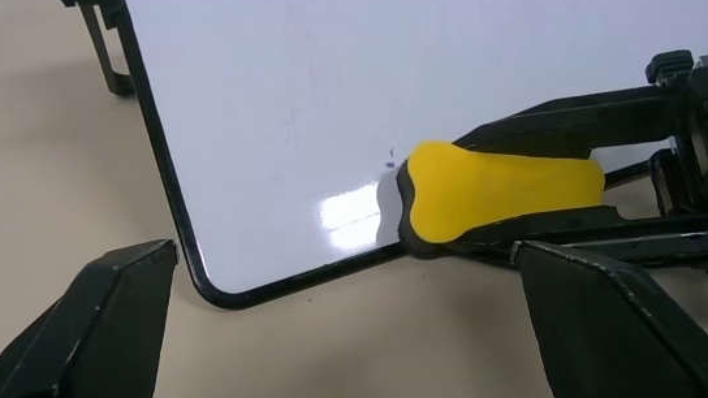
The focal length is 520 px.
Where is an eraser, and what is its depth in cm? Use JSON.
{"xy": [495, 193], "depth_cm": 16.7}
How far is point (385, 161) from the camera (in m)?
0.185
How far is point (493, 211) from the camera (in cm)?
16.5
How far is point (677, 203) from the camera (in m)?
0.159
